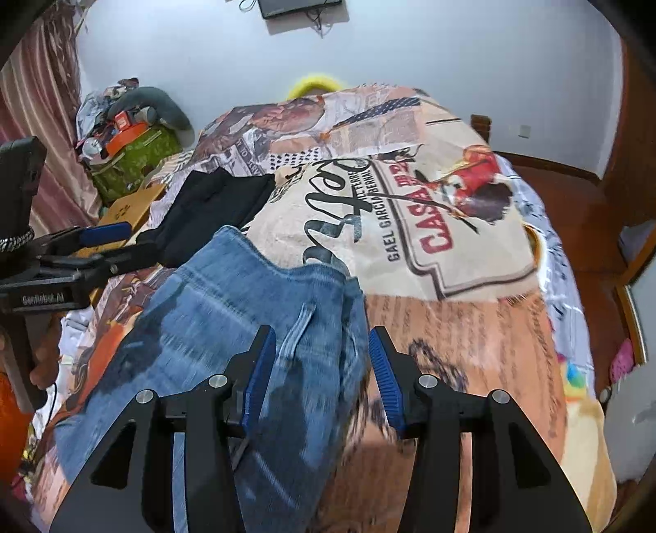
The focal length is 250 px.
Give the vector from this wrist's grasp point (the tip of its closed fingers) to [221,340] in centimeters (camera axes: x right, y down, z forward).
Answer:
(-6.5, 0.8, 2.3)

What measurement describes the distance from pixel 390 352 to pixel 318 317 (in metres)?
0.080

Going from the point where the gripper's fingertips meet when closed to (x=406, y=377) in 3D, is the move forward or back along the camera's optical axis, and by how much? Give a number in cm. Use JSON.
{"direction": "back", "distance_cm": 5.1}

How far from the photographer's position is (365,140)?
45.9 centimetres

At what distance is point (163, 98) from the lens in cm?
105.0

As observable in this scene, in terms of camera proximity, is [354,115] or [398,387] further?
[354,115]

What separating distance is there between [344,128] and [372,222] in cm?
33.4

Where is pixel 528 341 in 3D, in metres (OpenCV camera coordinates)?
(0.200, 0.066, 0.175)

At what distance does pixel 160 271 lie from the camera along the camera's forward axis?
0.421m

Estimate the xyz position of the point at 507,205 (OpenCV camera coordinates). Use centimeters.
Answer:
(26.3, -9.4, 27.5)

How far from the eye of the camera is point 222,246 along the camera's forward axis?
0.206m

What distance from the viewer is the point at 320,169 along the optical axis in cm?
37.6

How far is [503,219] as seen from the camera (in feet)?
0.899

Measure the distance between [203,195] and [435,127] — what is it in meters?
0.487

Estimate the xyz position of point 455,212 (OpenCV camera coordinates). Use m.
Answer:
(0.168, -0.075, 0.277)

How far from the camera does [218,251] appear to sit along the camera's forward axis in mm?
201

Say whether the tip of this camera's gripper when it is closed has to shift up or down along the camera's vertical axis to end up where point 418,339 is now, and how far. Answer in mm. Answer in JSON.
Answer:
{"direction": "down", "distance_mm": 25}

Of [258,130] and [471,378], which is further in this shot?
[258,130]

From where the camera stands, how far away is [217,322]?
16.1 cm

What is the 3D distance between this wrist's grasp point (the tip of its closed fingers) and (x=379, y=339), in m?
0.037

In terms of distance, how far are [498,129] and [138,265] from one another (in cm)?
171.3

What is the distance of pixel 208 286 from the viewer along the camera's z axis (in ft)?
0.581

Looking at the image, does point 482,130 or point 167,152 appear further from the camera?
point 167,152

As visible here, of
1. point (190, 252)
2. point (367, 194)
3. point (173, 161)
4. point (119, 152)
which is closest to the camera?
point (367, 194)

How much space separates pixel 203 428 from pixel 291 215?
0.909ft

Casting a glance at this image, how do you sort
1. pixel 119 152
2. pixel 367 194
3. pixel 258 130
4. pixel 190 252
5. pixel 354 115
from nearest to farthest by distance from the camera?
1. pixel 367 194
2. pixel 190 252
3. pixel 354 115
4. pixel 258 130
5. pixel 119 152

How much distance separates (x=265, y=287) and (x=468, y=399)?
153 mm
